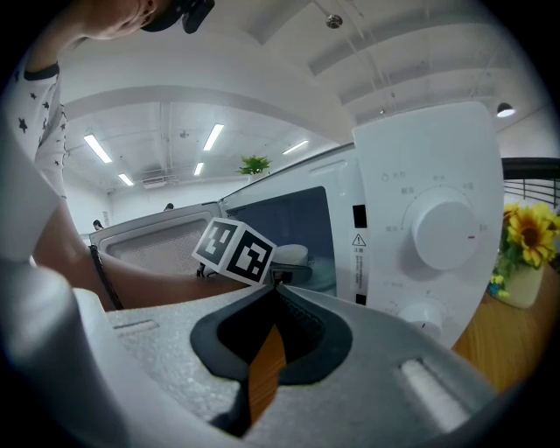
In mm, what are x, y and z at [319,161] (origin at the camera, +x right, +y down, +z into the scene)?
(42, -64, 127)

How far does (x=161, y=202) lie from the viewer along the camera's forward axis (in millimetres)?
4199

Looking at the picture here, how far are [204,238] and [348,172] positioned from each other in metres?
0.182

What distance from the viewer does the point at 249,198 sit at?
23.3cm

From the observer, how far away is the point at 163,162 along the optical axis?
3410 millimetres

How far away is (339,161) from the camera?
0.373ft

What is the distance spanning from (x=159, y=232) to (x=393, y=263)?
15.54 inches

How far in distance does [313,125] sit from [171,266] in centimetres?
257.4

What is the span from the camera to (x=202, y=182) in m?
4.999

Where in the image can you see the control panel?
(437, 237)

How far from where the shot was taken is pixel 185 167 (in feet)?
13.983

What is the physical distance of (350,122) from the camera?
9.942ft

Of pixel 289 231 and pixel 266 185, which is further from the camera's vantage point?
pixel 289 231

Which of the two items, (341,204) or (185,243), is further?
(185,243)

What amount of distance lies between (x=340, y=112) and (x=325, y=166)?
4032mm

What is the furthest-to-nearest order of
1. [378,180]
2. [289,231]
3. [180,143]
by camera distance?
1. [180,143]
2. [289,231]
3. [378,180]

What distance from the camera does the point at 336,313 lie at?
6.1cm

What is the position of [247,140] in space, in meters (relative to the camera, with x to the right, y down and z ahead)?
(-1.038, -2.670, 3.815)
